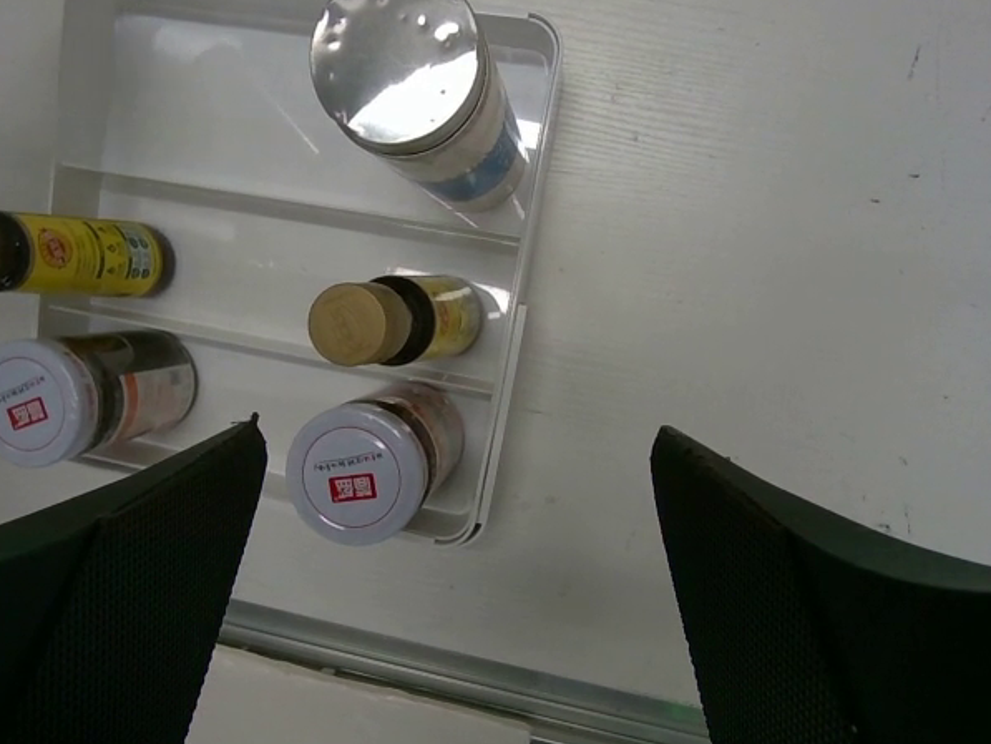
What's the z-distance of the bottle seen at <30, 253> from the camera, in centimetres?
28.8 centimeters

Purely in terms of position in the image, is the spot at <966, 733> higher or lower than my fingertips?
lower

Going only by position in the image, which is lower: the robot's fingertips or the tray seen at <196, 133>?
the robot's fingertips

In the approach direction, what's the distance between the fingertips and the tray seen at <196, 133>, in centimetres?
25.9 centimeters

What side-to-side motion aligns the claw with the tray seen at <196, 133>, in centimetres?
left by 16.2 centimeters

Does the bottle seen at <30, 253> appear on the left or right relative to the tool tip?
left

